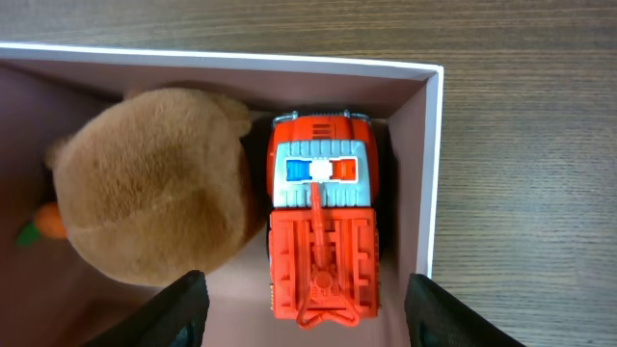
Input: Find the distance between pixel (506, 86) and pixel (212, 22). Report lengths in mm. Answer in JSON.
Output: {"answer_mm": 195}
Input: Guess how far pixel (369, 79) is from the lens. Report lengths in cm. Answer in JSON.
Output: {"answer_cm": 11.7}
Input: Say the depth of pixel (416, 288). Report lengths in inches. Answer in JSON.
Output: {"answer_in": 3.4}
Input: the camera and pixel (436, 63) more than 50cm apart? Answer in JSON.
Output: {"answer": false}
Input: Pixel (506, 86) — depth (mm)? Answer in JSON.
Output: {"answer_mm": 196}
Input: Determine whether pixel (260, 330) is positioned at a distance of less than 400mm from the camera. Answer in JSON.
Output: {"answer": true}
